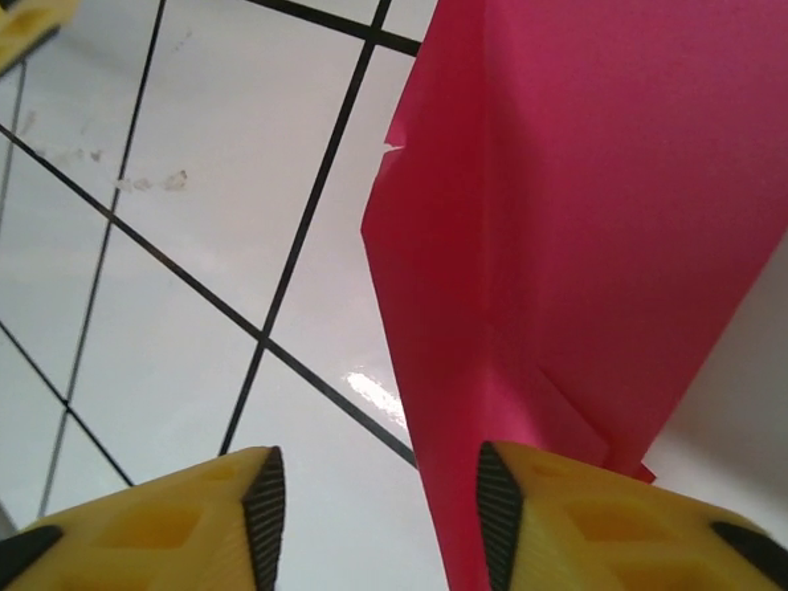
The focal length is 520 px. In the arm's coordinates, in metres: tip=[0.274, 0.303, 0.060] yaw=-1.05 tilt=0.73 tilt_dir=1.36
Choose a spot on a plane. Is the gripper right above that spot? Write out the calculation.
Plane: pixel (582, 220)
Spot straight below the gripper: (468, 421)
Offset right in the image ≈ 0.026 m
Offset up in the image ≈ 0.046 m
Image right, in the arm's axes = (cos(yaw), sin(yaw)) = (cos(-1.05), sin(-1.05)) = (0.498, -0.867)
Image up, in the arm's axes = (-sin(yaw), cos(yaw)) = (0.867, 0.498)
Move = offset right × image right + offset up × image up = 0.026 × (0.498, -0.867) + 0.046 × (0.867, 0.498) = (0.053, 0.000) m
New position = tip + move = (0.274, 0.303) + (0.053, 0.000) = (0.327, 0.303) m
Distance to move = √(0.053² + 0.000²) = 0.053 m
Lined up (within 0.02 m)? 0.053 ≥ 0.02, so no
